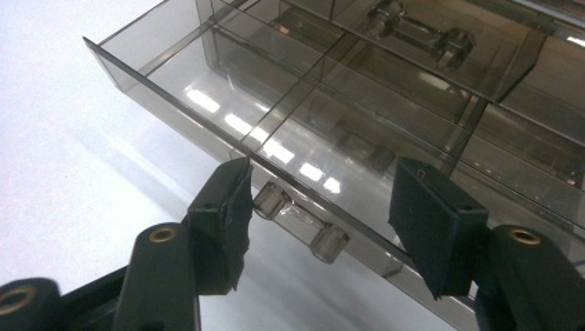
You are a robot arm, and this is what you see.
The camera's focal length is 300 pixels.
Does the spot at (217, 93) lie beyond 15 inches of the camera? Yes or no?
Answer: no
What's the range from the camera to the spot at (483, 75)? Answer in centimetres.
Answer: About 10.1 centimetres from the camera.
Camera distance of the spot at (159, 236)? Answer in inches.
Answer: Maybe 2.5 inches.
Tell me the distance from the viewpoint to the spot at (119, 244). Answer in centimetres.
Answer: Depth: 14.2 centimetres.
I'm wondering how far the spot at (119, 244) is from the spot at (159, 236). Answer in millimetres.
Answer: I get 97 millimetres.
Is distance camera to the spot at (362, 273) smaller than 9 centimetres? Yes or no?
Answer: no
